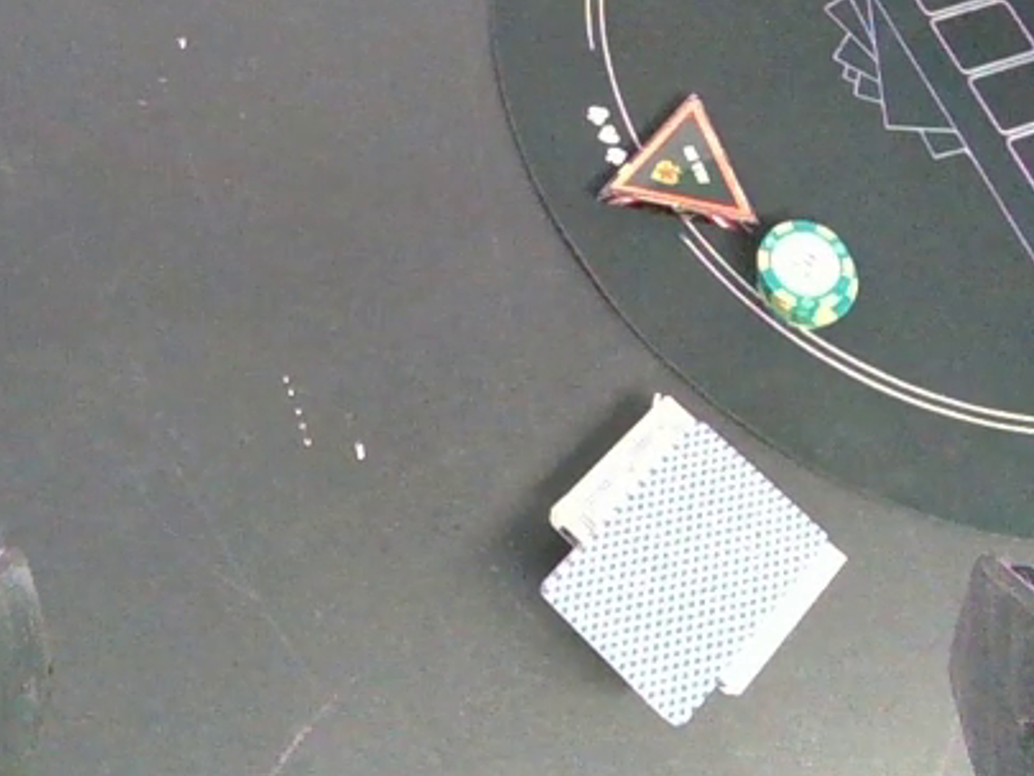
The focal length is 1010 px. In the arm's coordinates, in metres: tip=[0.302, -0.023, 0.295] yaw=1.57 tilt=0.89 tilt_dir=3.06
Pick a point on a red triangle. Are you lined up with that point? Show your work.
Red triangle: pixel (680, 174)
Going straight down, the gripper lands at: (431, 707)
Offset right in the image ≈ 0.101 m
Offset up in the image ≈ 0.212 m
Image right, in the arm's axes = (cos(yaw), sin(yaw)) = (cos(1.57), sin(1.57)) = (0.001, 1.000)
Image up, in the arm's axes = (-sin(yaw), cos(yaw)) = (-1.000, 0.001)
Move = offset right × image right + offset up × image up = 0.101 × (0.001, 1.000) + 0.212 × (-1.000, 0.001) = (-0.212, 0.101) m
New position = tip + move = (0.302, -0.023) + (-0.212, 0.101) = (0.090, 0.078) m
Length of the move = √((-0.212)² + 0.101²) = 0.235 m
Lined up (within 0.02 m)? 0.235 ≥ 0.02, so no
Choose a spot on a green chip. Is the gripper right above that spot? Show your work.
Green chip: pixel (805, 264)
Going straight down, the gripper lands at: (431, 707)
Offset right in the image ≈ 0.149 m
Offset up in the image ≈ 0.169 m
Image right, in the arm's axes = (cos(yaw), sin(yaw)) = (cos(1.57), sin(1.57)) = (0.001, 1.000)
Image up, in the arm's axes = (-sin(yaw), cos(yaw)) = (-1.000, 0.001)
Move = offset right × image right + offset up × image up = 0.149 × (0.001, 1.000) + 0.169 × (-1.000, 0.001) = (-0.169, 0.149) m
New position = tip + move = (0.302, -0.023) + (-0.169, 0.149) = (0.133, 0.126) m
Length of the move = √((-0.169)² + 0.149²) = 0.225 m
Lined up (within 0.02 m)? 0.225 ≥ 0.02, so no
